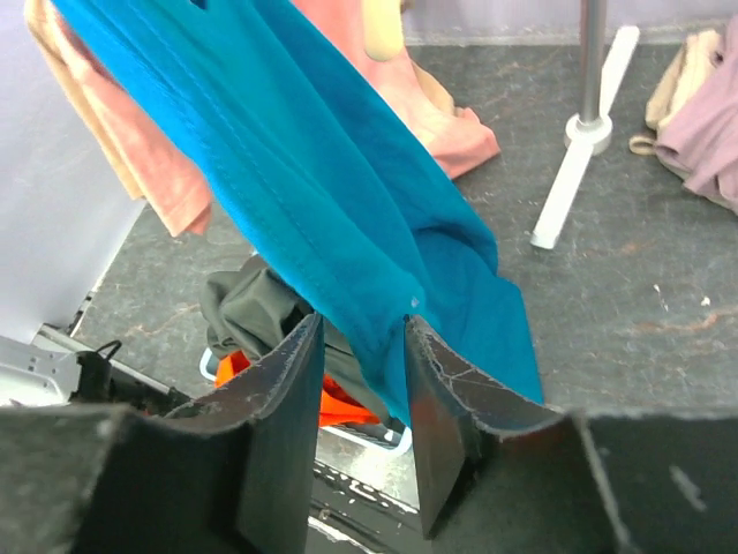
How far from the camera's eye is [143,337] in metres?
0.743

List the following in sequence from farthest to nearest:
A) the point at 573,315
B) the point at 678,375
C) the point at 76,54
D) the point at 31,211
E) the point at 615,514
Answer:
the point at 31,211
the point at 573,315
the point at 678,375
the point at 76,54
the point at 615,514

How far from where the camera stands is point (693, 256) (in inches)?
20.04

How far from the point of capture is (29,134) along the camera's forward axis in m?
0.755

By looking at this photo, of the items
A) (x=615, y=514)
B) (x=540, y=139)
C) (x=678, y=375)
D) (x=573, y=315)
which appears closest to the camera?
(x=615, y=514)

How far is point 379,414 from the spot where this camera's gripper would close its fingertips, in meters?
0.353

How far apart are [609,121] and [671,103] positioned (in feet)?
0.230

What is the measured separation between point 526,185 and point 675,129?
17.8 centimetres

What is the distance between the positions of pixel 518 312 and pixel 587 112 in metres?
0.270

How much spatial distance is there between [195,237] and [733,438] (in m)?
0.840

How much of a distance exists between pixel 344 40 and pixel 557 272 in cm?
39.5

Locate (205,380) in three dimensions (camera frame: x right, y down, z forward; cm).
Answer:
(-24.1, 15.1, 66.5)

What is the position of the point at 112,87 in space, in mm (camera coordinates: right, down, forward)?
(-238, -177, 413)

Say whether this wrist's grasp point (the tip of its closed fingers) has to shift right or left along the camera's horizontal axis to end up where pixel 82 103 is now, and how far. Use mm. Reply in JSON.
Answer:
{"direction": "left", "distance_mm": 275}

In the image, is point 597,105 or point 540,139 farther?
point 540,139

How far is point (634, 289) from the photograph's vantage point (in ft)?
1.693

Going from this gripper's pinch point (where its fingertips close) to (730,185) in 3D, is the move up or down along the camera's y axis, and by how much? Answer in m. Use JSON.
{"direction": "up", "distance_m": 0.118}

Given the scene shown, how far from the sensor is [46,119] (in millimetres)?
772

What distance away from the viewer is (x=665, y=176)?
558 millimetres

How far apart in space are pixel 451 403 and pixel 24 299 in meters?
0.964

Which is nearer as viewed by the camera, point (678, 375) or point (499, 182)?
point (678, 375)

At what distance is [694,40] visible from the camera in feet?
1.863

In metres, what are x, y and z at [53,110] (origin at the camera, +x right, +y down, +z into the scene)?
(-0.551, -0.294, 0.778)

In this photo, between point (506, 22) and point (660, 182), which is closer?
point (660, 182)

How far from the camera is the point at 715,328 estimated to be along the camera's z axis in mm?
473

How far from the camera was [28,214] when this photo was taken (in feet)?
2.558

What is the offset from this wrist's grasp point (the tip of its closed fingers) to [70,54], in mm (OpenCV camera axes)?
(-259, -212, 240)
